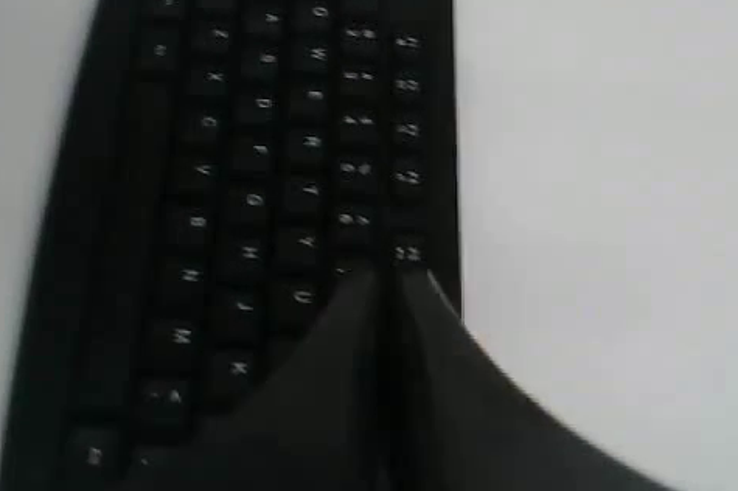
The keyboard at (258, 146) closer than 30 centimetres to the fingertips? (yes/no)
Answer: Yes.
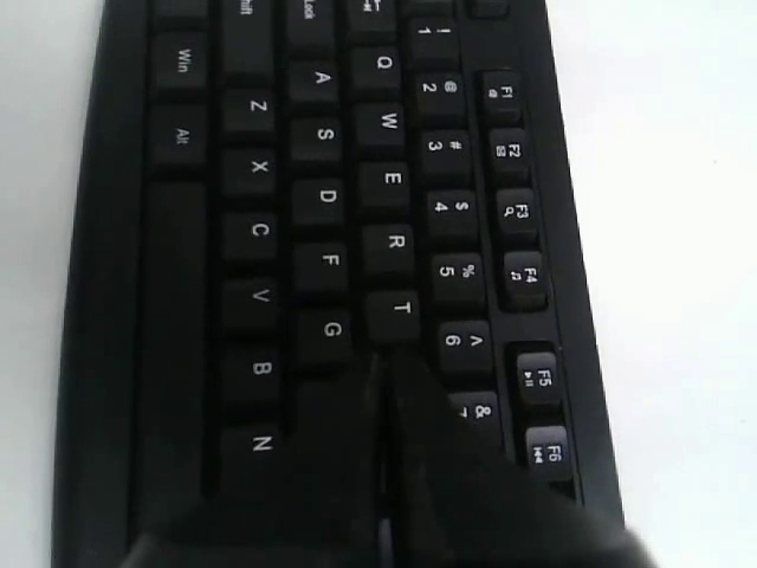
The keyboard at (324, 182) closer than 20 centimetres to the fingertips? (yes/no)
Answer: Yes.
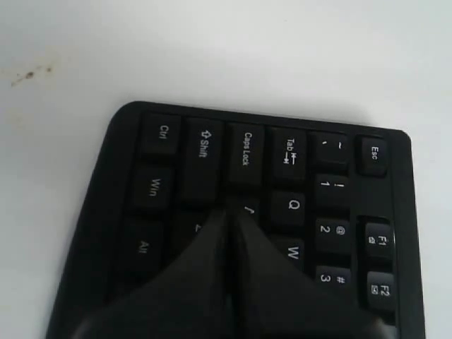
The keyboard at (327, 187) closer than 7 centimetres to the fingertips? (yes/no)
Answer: Yes.
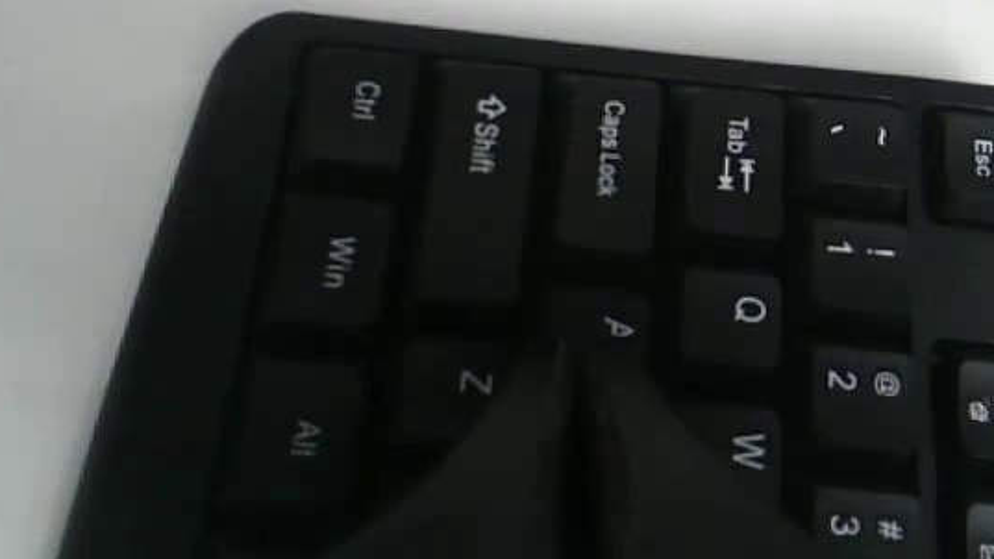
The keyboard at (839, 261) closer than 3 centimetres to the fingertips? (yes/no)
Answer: No.
